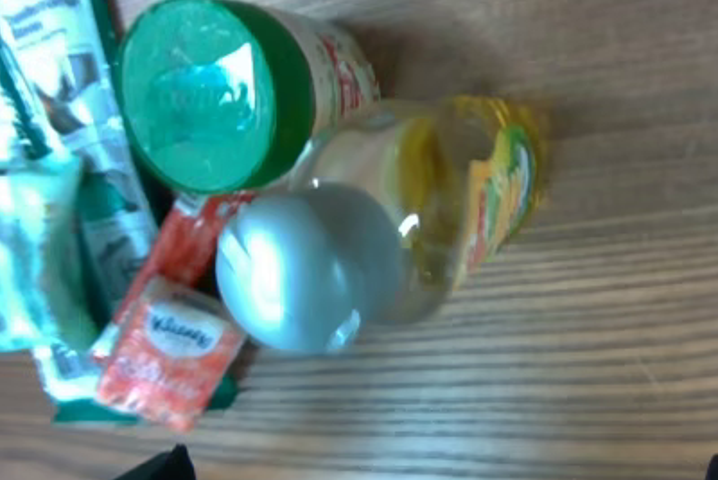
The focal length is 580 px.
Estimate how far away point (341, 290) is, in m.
0.107
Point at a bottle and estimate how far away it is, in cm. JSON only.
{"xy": [347, 252], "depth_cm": 10.8}
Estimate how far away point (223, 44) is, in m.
0.187
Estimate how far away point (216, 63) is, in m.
0.189
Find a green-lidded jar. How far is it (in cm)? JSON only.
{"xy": [243, 74], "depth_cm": 18.7}
